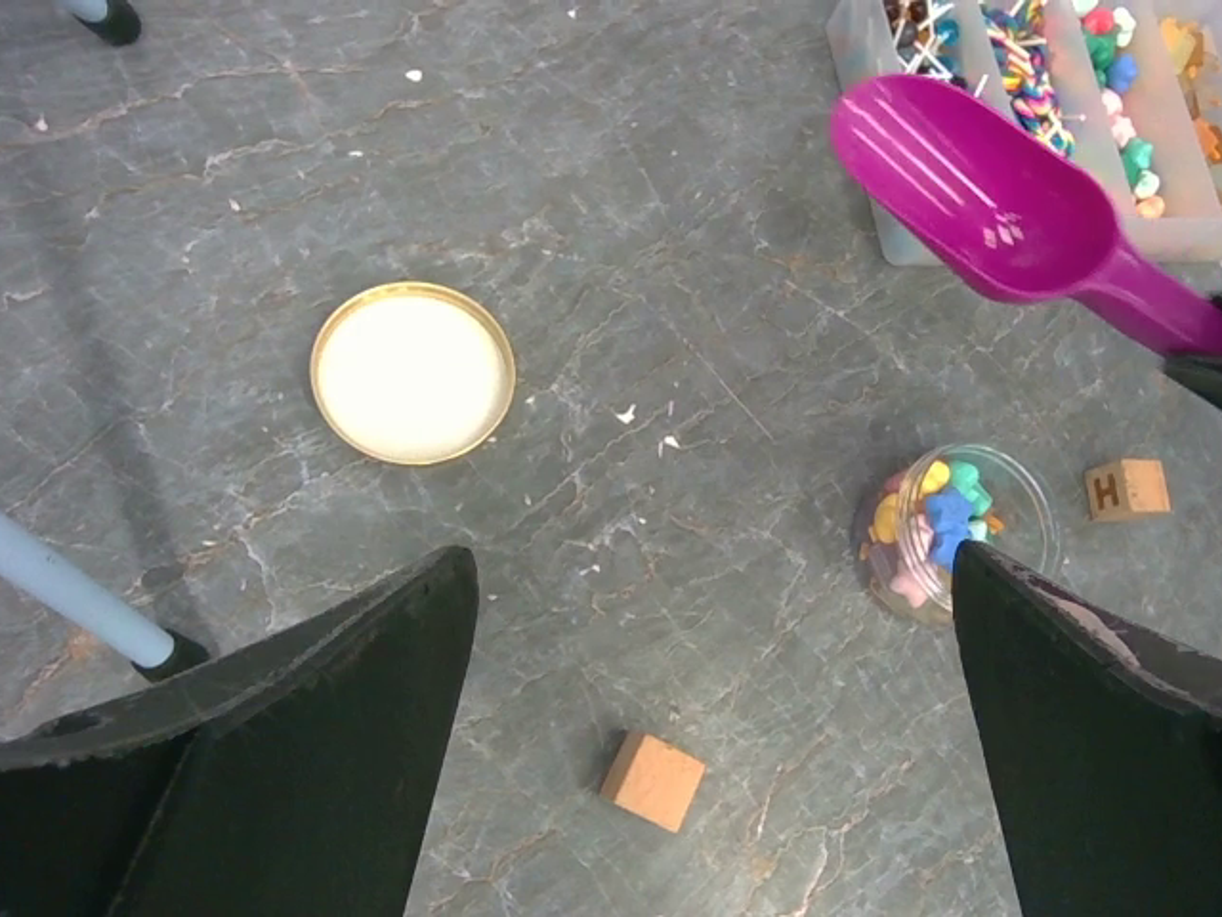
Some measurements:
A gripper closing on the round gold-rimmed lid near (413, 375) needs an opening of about 8.6 centimeters.
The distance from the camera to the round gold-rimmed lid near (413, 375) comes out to 37.0 centimeters.
